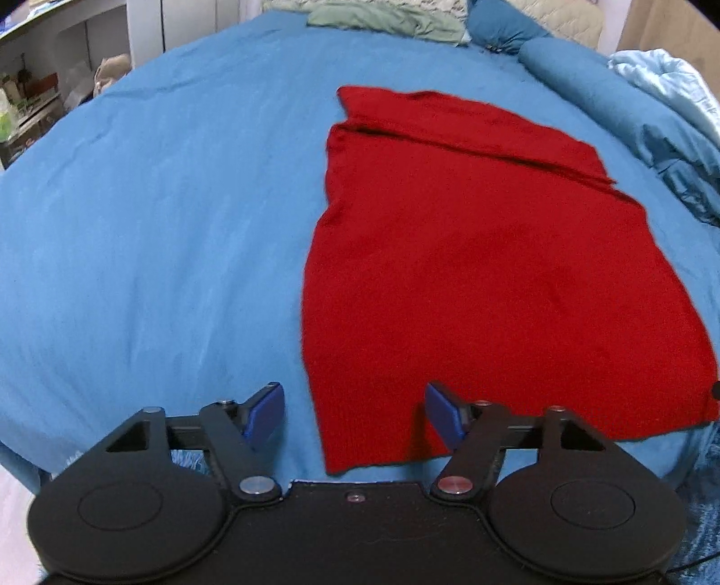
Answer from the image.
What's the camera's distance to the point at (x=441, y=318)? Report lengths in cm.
It's about 20.5cm away.
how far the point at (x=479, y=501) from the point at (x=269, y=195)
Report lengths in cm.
Just about 26.9cm.
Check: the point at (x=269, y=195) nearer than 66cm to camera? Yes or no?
Yes
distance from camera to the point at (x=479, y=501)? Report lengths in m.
Close to 0.059m.
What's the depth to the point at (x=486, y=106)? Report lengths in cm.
Approximately 47.8cm.
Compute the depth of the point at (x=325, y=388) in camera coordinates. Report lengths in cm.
Somewhere near 17.6cm.
